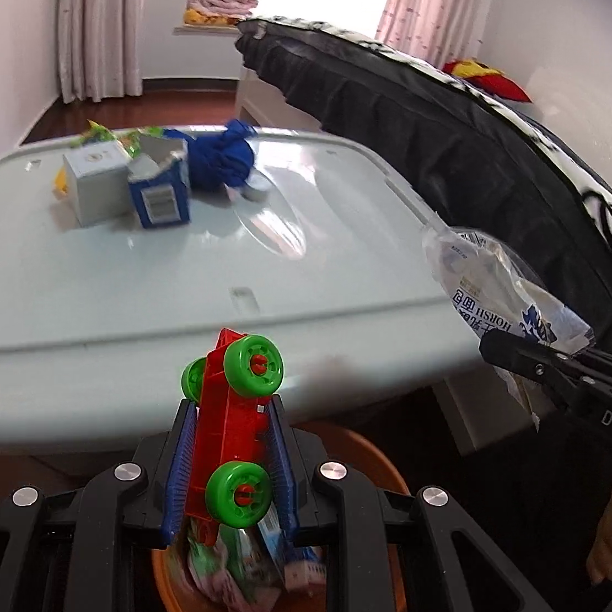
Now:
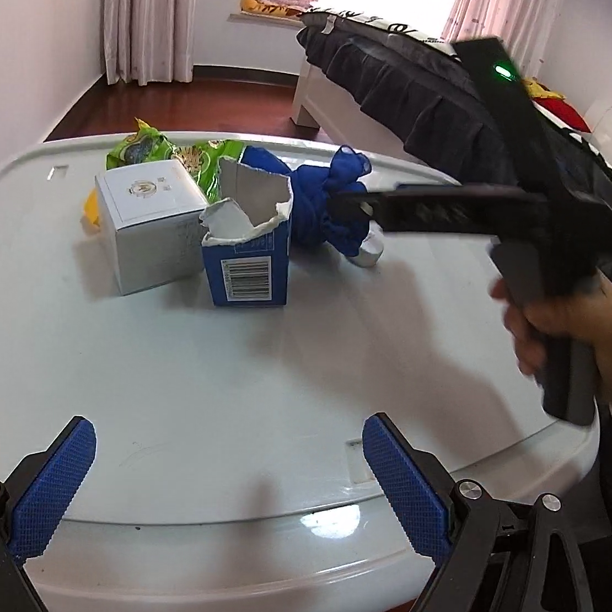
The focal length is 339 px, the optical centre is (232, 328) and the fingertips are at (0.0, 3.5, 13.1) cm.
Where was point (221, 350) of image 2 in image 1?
[148, 251]
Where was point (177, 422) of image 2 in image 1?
[115, 288]
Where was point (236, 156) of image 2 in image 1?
[155, 134]
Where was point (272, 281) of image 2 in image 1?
[177, 204]
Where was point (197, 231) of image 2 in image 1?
[126, 176]
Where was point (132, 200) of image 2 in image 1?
[87, 164]
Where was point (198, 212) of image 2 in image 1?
[127, 165]
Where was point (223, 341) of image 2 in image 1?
[149, 246]
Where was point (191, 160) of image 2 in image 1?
[126, 142]
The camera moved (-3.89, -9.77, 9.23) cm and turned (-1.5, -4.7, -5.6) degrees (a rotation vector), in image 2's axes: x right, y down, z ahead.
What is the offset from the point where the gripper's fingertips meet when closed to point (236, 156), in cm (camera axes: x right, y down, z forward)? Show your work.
In image 1: (155, 134)
Lens distortion: too large to triangulate
Depth ≈ 24.1 cm
Right of the camera ≈ 0.3 cm
Down from the camera ≈ -13.4 cm
From the fingertips = (right, down, depth) - fingertips = (0.3, -13.4, 24.1) - (0.0, 3.5, 13.1) = (0.3, -16.9, 11.0) cm
If I closed now, would that point be between the fingertips? no
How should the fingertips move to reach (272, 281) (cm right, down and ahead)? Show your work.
In image 1: (177, 204)
Lens distortion: too large to triangulate
Depth ≈ 20.5 cm
Right of the camera = (x - centre x) × depth / focal length = (272 - 232) × 20.5 / 339 = 2.4 cm
Down from the camera = (y - centre y) × depth / focal length = (281 - 328) × 20.5 / 339 = -2.8 cm
From the fingertips = (right, down, depth) - fingertips = (2.4, -2.8, 20.5) - (0.0, 3.5, 13.1) = (2.4, -6.3, 7.4) cm
If I closed now, would that point be between the fingertips? no
